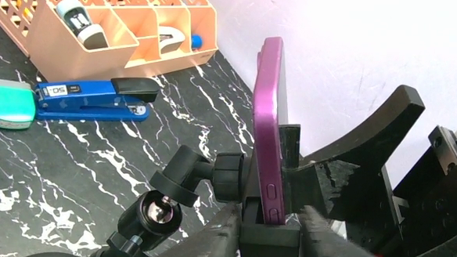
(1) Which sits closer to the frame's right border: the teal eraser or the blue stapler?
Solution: The blue stapler.
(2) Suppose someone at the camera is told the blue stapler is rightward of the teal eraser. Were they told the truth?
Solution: Yes.
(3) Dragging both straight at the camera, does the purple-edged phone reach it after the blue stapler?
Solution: No.
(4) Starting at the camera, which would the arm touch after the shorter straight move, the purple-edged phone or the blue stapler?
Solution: The purple-edged phone.
